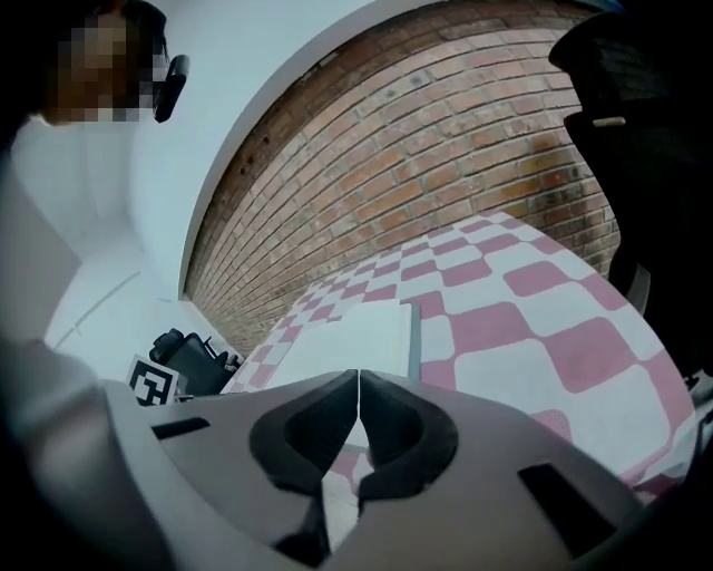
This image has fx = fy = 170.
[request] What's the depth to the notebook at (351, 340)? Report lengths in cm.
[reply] approx. 26.5cm
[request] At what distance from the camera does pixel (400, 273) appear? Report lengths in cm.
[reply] approx. 39.8cm
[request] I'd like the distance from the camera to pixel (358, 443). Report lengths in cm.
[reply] approx. 12.8cm
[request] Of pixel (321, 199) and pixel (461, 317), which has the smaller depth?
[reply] pixel (461, 317)
